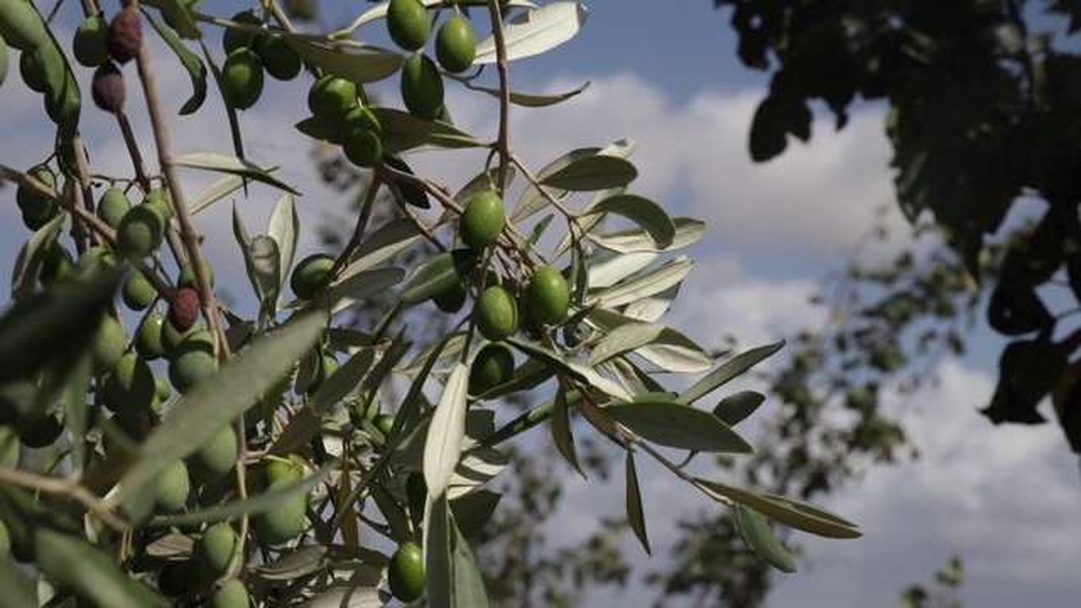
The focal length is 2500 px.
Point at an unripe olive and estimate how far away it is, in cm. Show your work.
Position in the image: (421, 86)
Edge pixels: (418, 53), (426, 119)
Apparent span = sqrt((426 - 418)^2 + (119 - 53)^2) = 66 px
True span ≈ 2.1 cm
Distance from the camera = focal length * true span / apparent span = 2500 * 2.1 / 66 = 79.5 cm
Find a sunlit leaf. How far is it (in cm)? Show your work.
Position in the image: (784, 512)
Edge pixels: (695, 482), (860, 536)
Apparent span = sqrt((860 - 695)^2 + (536 - 482)^2) = 174 px
True span ≈ 5.5 cm
Distance from the camera = focal length * true span / apparent span = 2500 * 5.5 / 174 = 79.0 cm
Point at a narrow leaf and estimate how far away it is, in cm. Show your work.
Position in the image: (217, 404)
Edge pixels: (119, 495), (316, 313)
Apparent span = sqrt((316 - 119)^2 + (495 - 313)^2) = 268 px
True span ≈ 6.1 cm
Distance from the camera = focal length * true span / apparent span = 2500 * 6.1 / 268 = 56.9 cm
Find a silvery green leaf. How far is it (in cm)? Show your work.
Position in the image: (446, 433)
Edge pixels: (433, 495), (461, 363)
Apparent span = sqrt((461 - 433)^2 + (495 - 363)^2) = 135 px
True span ≈ 4.1 cm
Distance from the camera = focal length * true span / apparent span = 2500 * 4.1 / 135 = 75.9 cm
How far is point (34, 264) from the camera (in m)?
0.797
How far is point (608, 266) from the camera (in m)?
0.884
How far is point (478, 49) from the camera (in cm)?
84.7
